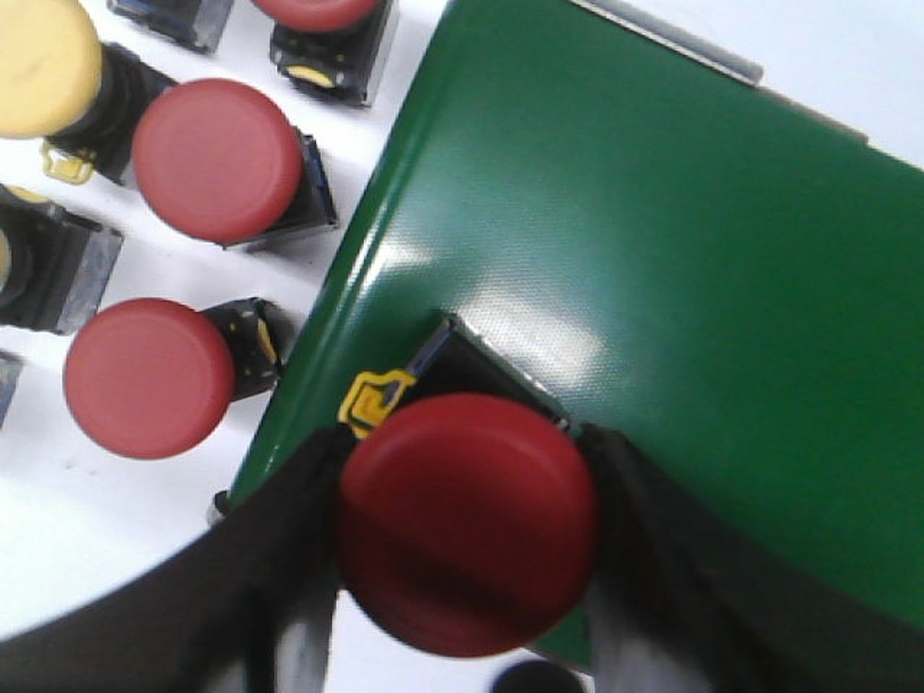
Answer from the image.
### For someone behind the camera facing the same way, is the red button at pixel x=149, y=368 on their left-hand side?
Yes

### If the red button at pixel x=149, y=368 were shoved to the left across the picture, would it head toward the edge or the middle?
The edge

